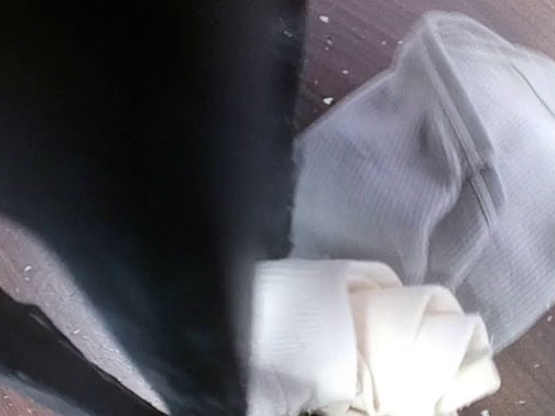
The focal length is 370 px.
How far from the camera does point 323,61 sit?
129 millimetres

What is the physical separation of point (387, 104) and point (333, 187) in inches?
1.26

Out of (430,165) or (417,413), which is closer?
(417,413)

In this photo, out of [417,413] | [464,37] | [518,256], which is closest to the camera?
[417,413]

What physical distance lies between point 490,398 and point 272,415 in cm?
7.7

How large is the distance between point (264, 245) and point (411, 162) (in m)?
0.046

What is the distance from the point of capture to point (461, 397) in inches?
2.82

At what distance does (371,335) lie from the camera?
0.071m

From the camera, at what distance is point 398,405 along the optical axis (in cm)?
7.0

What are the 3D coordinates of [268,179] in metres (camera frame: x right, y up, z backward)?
(-0.003, 0.008, -0.102)

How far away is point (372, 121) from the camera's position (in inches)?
4.11

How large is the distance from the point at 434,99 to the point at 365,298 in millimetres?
64

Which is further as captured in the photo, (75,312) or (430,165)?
(75,312)

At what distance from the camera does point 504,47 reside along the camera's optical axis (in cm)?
11.6

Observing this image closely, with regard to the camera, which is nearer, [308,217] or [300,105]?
[308,217]

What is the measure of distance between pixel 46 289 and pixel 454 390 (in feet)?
0.461

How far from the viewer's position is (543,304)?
0.299 feet

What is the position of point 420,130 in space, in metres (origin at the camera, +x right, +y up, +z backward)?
(0.040, 0.022, -0.100)

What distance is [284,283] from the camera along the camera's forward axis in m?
0.080

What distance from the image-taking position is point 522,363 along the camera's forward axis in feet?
0.323

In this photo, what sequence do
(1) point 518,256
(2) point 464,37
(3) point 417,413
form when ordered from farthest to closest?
1. (2) point 464,37
2. (1) point 518,256
3. (3) point 417,413

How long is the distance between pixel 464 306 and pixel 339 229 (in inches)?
1.63

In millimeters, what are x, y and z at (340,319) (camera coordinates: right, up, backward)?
(13, -22, -72)
